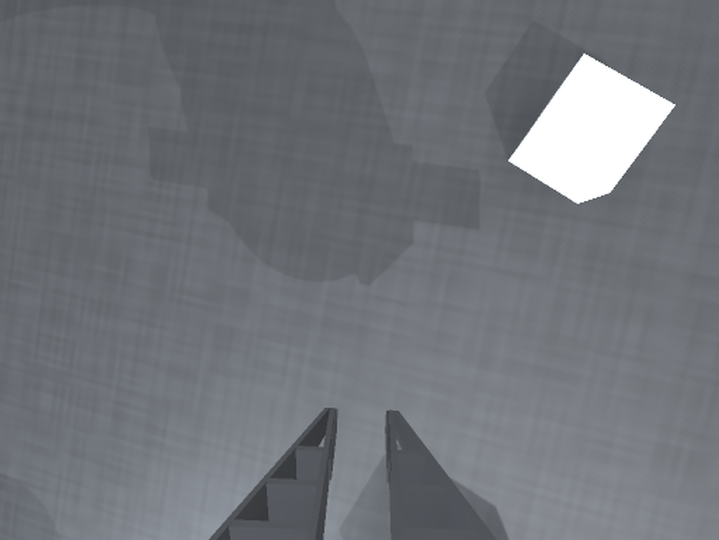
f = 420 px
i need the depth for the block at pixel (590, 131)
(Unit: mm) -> 140 mm
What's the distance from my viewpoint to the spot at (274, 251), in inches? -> 7.8 in
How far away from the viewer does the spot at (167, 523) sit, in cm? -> 21.5 cm
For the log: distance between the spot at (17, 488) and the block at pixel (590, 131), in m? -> 0.329 m
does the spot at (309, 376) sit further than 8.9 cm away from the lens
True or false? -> true
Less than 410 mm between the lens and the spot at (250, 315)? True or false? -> true
